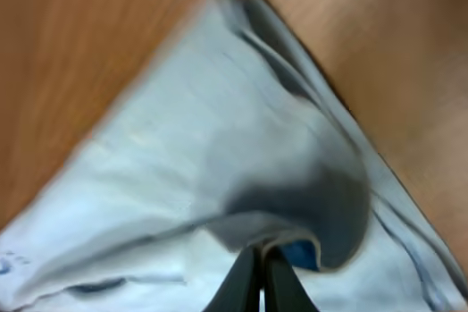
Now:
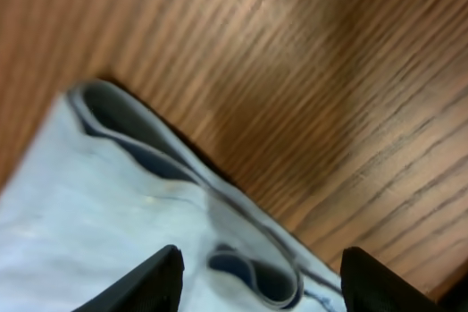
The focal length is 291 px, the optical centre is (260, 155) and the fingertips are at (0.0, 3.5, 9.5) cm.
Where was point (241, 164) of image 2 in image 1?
[356, 82]
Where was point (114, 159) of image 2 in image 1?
[251, 68]
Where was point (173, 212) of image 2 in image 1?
[287, 132]
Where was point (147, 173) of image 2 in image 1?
[277, 84]
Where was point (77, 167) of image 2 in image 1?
[213, 75]
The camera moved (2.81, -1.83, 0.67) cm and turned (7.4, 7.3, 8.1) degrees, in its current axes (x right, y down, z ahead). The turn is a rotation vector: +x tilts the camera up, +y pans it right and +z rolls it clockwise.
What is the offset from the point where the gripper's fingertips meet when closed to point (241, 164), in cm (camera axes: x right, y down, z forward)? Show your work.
Match in image 1: (356, 82)
Lens distortion: small
Corrected for the turn = (356, 82) rotated by (-7.4, -7.3, -8.1) degrees = (307, 113)
Shift in x = 307 - 241 = 66 px
Pixels from centre = 307 - 260 = 47 px
Depth = (focal length * move right - pixels from centre * move ahead) / shift = (291 * 2.81 - 47 * 0.67) / 66 = (817.71 - 31.49) / 66 = 786.22 / 66 = 11.9 cm
Right of the camera = (x - centre x) * depth / focal length = (241 - 260) * 11.9 / 291 = -0.8 cm
Down from the camera = (y - centre y) * depth / focal length = (164 - 155) * 11.9 / 291 = 0.4 cm
From the fingertips = (right, down, depth) - fingertips = (-0.8, 0.4, 11.9) - (0.0, 3.5, 9.5) = (-0.8, -3.1, 2.4) cm
Is that point where the fingertips would close? no
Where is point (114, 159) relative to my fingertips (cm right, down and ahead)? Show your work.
Match in image 1: (251, 68)
Lens distortion: small
Corrected for the turn = (251, 68) rotated by (-7.4, -7.3, -8.1) degrees = (205, 111)
Shift in x = 205 - 114 = 91 px
Pixels from centre = 205 - 260 = -55 px
Depth = (focal length * move right - pixels from centre * move ahead) / shift = (291 * 2.81 - (-55) * 0.67) / 91 = (817.71 - (-36.85)) / 91 = 854.56 / 91 = 9.4 cm
Right of the camera = (x - centre x) * depth / focal length = (114 - 260) * 9.4 / 291 = -4.7 cm
Down from the camera = (y - centre y) * depth / focal length = (159 - 155) * 9.4 / 291 = 0.1 cm
From the fingertips = (right, down, depth) - fingertips = (-4.7, 0.1, 9.4) - (0.0, 3.5, 9.5) = (-4.7, -3.4, -0.1) cm
Is that point where the fingertips would close? no
